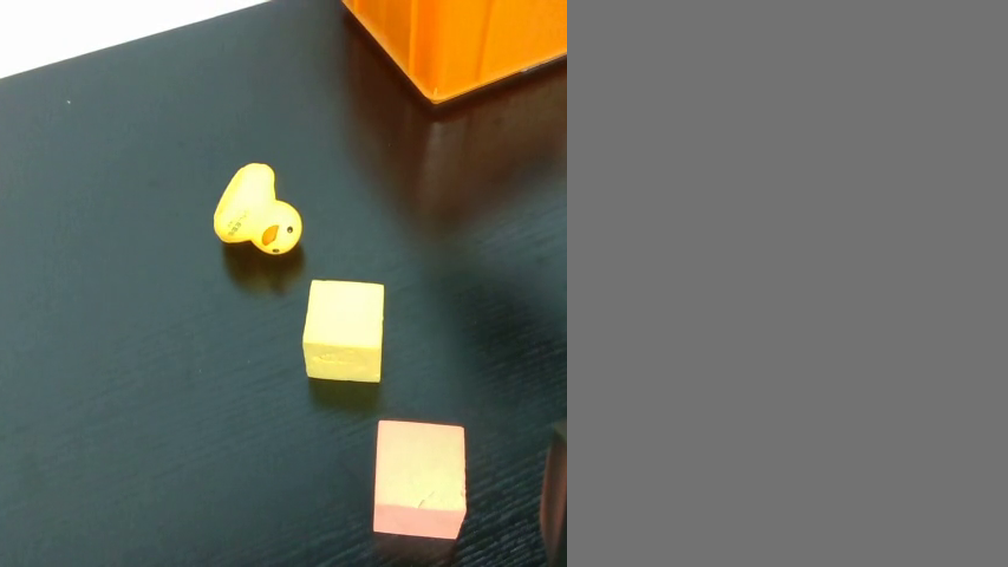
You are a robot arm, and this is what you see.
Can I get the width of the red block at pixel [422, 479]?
3.7cm
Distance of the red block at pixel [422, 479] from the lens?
29.9cm
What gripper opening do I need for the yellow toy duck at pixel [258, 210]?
4.7cm
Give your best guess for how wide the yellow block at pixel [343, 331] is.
3.8cm
